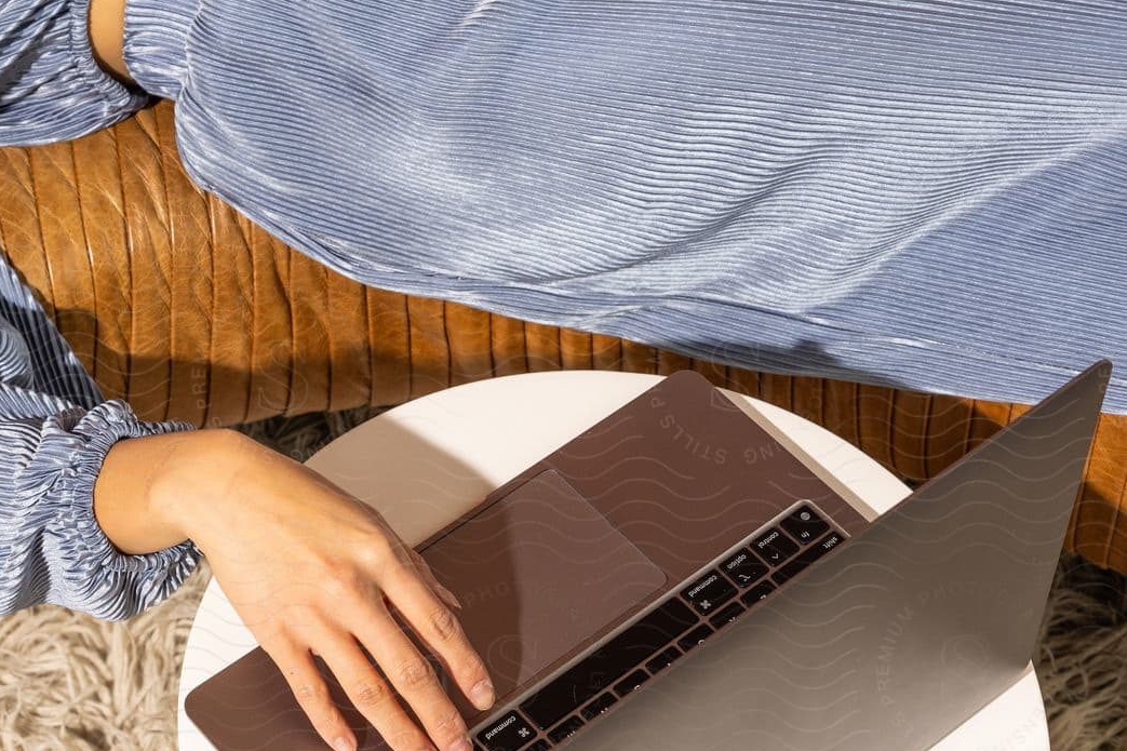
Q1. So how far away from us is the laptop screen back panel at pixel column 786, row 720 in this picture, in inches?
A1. 39.6 in

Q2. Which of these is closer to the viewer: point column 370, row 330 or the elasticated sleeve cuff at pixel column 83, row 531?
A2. the elasticated sleeve cuff at pixel column 83, row 531

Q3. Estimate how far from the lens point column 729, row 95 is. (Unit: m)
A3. 1.205 m

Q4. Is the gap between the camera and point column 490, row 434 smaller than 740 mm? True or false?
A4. false

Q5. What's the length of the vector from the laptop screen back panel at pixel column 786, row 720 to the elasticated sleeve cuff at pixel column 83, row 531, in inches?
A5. 12.5 in

